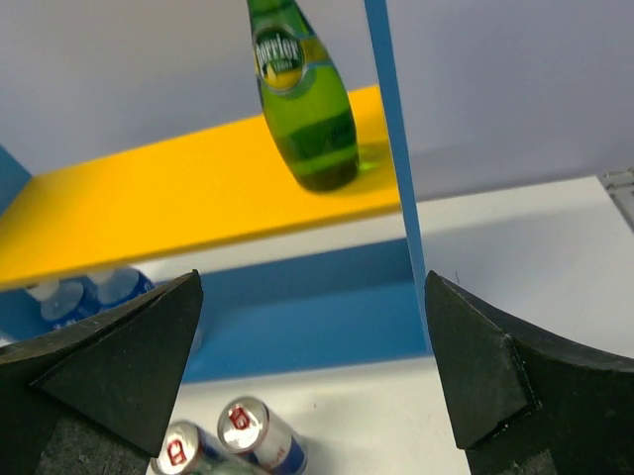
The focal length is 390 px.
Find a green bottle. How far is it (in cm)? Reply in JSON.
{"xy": [304, 101], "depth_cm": 27.7}
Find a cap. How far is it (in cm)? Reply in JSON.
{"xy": [43, 291], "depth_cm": 46.7}
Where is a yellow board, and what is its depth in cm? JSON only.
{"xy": [214, 187], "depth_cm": 39.5}
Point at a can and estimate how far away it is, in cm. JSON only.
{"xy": [252, 432], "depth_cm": 36.2}
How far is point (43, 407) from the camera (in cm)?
6.8
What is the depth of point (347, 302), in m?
0.578
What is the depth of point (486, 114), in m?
0.573
